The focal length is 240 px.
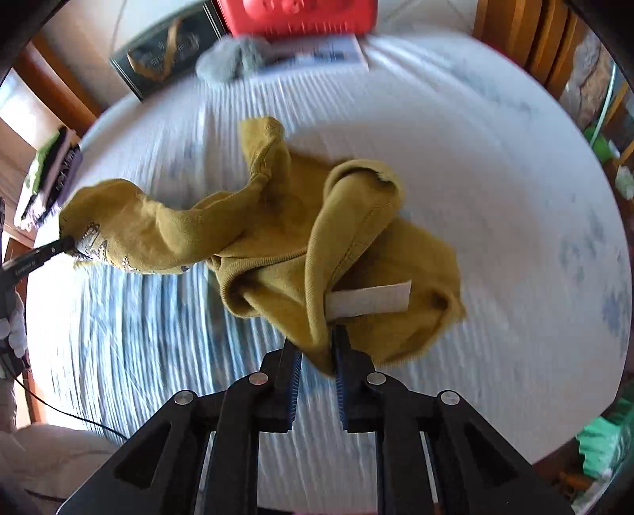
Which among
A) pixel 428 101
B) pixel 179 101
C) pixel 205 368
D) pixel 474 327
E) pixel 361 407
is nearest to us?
pixel 361 407

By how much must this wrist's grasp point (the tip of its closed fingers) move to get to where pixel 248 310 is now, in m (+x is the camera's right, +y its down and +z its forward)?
(-0.044, -0.009, 0.022)

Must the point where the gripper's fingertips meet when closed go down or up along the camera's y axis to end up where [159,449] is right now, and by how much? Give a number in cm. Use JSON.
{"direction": "down", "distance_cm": 1.9}

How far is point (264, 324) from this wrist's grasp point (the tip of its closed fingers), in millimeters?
80

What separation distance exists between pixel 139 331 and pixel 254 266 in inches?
7.42

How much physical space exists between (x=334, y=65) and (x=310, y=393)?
1.438 ft

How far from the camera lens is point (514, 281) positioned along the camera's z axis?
0.555 feet

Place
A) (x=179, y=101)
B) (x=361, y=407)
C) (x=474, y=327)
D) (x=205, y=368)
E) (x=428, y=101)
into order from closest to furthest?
(x=361, y=407) → (x=474, y=327) → (x=205, y=368) → (x=428, y=101) → (x=179, y=101)

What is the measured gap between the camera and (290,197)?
20.1 centimetres

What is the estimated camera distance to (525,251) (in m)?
0.174

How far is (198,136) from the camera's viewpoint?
284 millimetres

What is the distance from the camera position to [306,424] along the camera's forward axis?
16.7 centimetres

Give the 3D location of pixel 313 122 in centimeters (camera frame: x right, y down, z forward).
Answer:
(-0.3, -17.4, 25.3)

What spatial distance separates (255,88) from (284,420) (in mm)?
416

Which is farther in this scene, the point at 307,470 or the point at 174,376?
the point at 174,376

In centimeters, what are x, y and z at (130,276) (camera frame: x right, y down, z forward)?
(-22.6, 1.0, 23.4)

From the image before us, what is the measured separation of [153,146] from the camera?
30.4 centimetres

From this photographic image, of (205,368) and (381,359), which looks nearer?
(381,359)

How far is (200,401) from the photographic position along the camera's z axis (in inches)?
2.69

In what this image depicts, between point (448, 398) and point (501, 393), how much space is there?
0.159 meters

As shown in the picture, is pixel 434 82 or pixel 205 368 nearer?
pixel 205 368

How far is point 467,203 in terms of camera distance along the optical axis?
0.197 metres

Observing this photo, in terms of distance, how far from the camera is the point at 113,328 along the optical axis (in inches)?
8.67

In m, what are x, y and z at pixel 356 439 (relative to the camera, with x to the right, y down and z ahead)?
(0.032, 0.137, 0.158)

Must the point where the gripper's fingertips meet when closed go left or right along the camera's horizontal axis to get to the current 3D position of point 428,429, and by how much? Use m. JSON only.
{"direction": "right", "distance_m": 0.036}

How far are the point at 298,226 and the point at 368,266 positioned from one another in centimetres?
6.3

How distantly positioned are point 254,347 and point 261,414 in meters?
0.132
